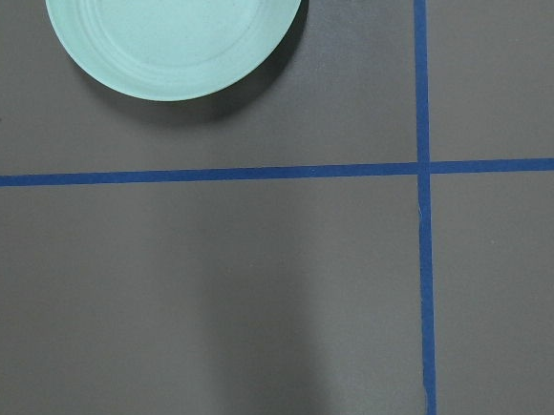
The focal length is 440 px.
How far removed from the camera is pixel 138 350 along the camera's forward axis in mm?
401

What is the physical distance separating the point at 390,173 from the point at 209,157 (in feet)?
0.525

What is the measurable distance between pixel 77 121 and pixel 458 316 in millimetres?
383

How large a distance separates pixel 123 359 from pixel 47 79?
0.270m

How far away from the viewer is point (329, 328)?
1.260ft

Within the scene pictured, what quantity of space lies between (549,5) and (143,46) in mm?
354

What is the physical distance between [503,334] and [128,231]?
339 mm

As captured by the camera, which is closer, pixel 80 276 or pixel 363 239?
pixel 363 239

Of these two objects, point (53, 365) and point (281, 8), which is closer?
point (281, 8)

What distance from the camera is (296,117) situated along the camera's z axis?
389mm

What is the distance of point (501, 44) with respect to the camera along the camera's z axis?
14.65 inches

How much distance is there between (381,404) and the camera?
0.378 meters

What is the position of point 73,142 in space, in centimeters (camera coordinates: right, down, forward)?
(-19.0, -6.1, 41.0)

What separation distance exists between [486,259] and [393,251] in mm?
78

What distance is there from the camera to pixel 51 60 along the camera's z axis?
41.4 cm

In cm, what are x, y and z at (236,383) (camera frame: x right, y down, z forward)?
(-3.6, 15.6, 39.2)

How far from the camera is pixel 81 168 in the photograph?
0.409 m

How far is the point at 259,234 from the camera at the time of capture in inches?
15.41

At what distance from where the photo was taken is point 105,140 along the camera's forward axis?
40.7 cm

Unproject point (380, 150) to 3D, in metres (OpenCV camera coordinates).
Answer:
(0.090, -0.050, 0.381)
